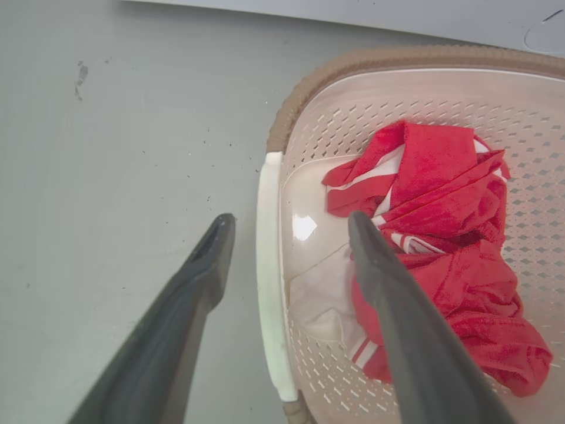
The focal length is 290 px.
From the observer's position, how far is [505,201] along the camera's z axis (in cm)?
30.7

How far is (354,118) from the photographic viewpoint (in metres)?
0.24

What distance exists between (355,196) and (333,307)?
115 mm

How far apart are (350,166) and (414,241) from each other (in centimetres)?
10.2

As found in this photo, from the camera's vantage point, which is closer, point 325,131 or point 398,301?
point 398,301

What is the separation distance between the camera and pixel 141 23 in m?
0.33

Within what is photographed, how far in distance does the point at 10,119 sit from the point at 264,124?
0.918 feet

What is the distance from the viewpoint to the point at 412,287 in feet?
0.23

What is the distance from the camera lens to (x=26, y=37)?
0.32 metres

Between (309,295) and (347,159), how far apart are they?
5.98 inches

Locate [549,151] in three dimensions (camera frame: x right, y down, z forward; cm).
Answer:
(26.1, -5.9, 25.8)

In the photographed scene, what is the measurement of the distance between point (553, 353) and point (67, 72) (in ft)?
1.86

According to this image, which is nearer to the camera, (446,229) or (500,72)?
(500,72)

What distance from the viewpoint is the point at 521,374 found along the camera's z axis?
19.6 centimetres

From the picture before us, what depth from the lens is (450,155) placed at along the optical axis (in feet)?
0.87

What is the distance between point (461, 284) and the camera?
0.781ft

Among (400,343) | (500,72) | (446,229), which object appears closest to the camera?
(400,343)

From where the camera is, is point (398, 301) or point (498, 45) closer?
point (398, 301)

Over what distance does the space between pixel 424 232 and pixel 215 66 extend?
0.954 feet

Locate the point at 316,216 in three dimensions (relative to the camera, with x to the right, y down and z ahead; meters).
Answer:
(0.038, 0.005, 0.321)

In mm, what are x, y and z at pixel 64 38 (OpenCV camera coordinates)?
(-252, -200, 327)

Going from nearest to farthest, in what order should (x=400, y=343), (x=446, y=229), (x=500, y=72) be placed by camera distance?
1. (x=400, y=343)
2. (x=500, y=72)
3. (x=446, y=229)

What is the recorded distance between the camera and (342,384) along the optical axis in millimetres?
224
